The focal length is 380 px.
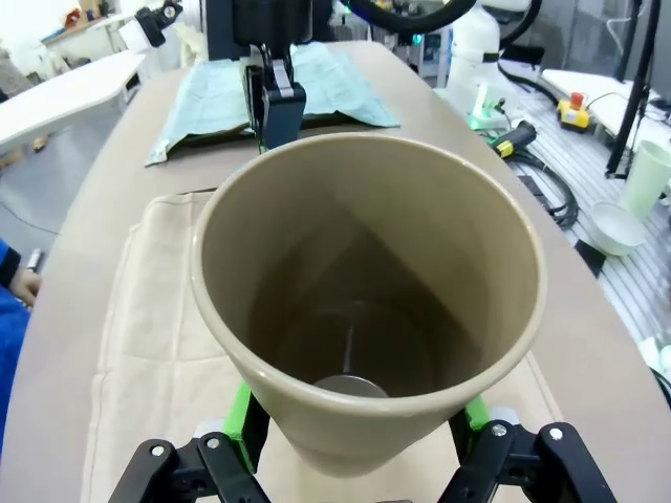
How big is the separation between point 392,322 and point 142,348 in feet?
0.703

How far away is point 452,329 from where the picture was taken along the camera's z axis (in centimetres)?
13.3

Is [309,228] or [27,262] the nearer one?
[309,228]

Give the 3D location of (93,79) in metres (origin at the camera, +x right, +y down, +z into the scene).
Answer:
(-0.789, -0.588, 0.972)

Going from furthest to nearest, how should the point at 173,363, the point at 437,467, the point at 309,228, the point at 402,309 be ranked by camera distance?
the point at 173,363, the point at 437,467, the point at 402,309, the point at 309,228

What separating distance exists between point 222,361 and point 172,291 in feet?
0.285

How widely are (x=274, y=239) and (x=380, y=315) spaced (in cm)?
6.7

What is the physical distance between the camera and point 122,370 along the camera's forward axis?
0.256 m

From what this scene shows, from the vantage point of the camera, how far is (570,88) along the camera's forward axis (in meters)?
0.878

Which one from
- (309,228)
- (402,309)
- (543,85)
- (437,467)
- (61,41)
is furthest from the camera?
(61,41)

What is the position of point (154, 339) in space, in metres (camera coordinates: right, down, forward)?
(-0.146, 0.066, 0.282)

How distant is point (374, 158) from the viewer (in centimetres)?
11.7

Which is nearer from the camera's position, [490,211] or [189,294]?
[490,211]

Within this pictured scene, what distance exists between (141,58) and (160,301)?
3.764 ft

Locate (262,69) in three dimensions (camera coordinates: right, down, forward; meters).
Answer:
(-0.056, -0.147, 0.268)

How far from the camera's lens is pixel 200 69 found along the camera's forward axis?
2.374 feet

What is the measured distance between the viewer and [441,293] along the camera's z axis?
13.5 centimetres

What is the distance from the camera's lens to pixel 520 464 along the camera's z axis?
3.32 inches

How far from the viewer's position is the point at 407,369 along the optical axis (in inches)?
6.55

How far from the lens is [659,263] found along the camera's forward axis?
1.681 ft

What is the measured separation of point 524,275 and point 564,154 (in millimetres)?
852

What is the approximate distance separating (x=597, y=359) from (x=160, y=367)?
0.363 m

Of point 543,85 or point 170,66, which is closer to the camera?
point 543,85
